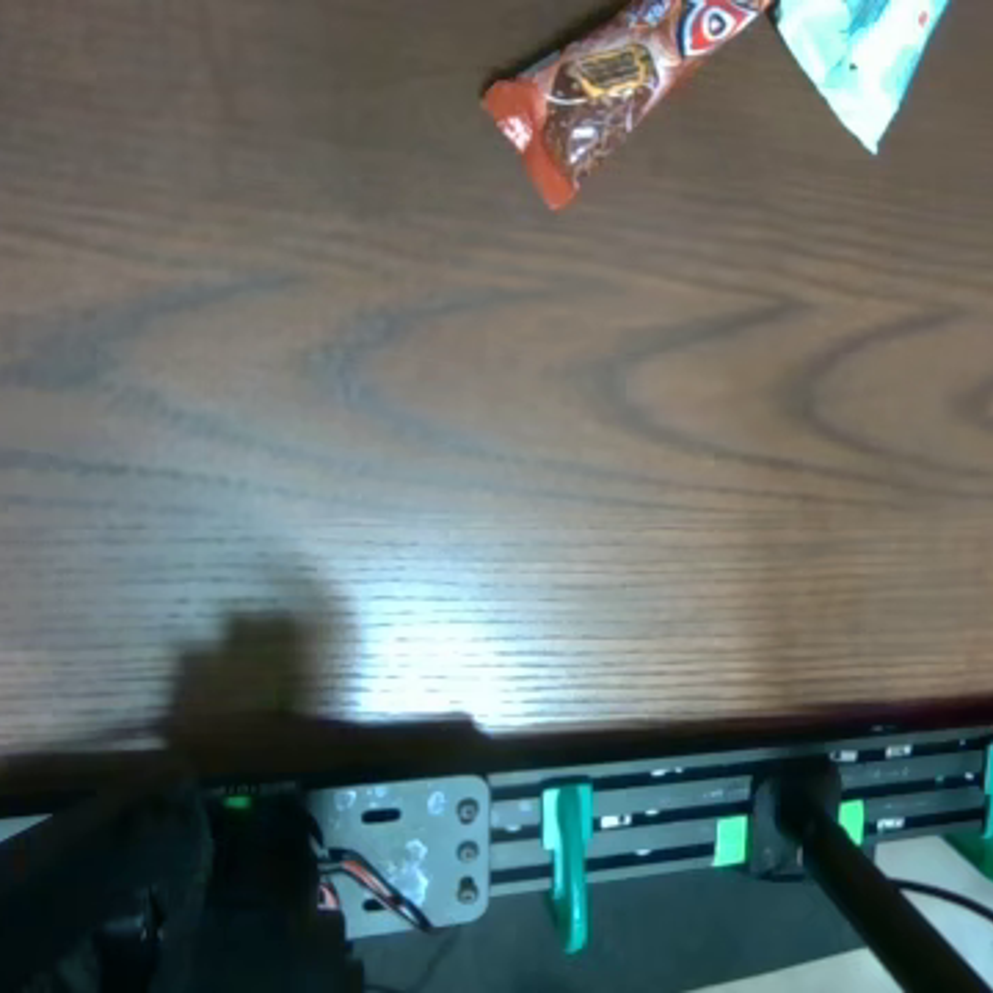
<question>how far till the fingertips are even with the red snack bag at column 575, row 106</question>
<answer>31.1 cm along the approach axis.</answer>
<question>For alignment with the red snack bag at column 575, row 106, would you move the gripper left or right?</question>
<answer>Hmm, left.</answer>
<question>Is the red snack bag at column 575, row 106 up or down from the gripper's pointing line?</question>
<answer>Move the gripper up.</answer>
